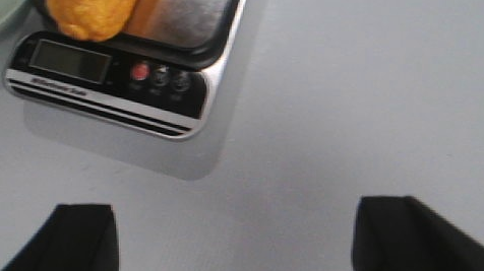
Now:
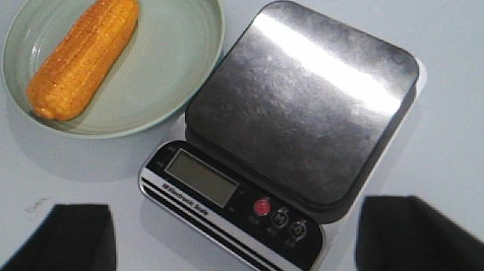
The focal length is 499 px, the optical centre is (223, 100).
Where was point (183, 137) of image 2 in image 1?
[41, 27]
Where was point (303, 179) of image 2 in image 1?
[170, 29]
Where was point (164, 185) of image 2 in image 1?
[33, 79]
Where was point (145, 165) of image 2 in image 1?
[9, 66]
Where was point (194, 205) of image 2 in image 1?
[70, 90]
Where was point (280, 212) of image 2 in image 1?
[158, 71]
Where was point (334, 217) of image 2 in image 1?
[212, 59]
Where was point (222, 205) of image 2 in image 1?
[98, 81]
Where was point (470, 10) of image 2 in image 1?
out of view
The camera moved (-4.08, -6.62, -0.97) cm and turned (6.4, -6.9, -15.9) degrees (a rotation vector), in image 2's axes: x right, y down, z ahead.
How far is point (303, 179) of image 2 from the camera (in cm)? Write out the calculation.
Same point in image 1: (170, 29)
Lens distortion: small
With the camera's turn undone = (170, 29) rotated by (-6.4, 6.9, 15.9) degrees = (243, 81)
Disparity in y = 81 - 179 = -98 px
Pixels from centre = 81 - 100 = -19 px
Depth = (focal length * move down - pixels from centre * move ahead) / disparity = (499 * (-6.62) - (-19) * (-0.97)) / (-98) = (-3303.38 - 18.43) / (-98) = -3321.81 / (-98) = 33.9 cm
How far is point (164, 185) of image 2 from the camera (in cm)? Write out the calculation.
Same point in image 1: (33, 79)
Lens distortion: small
With the camera's turn undone = (33, 79) rotated by (-6.4, 6.9, 15.9) degrees = (104, 93)
Disparity in y = 93 - 185 = -92 px
Pixels from centre = 93 - 100 = -7 px
Depth = (focal length * move down - pixels from centre * move ahead) / disparity = (499 * (-6.62) - (-7) * (-0.97)) / (-92) = (-3303.38 - 6.79) / (-92) = -3310.17 / (-92) = 36.0 cm
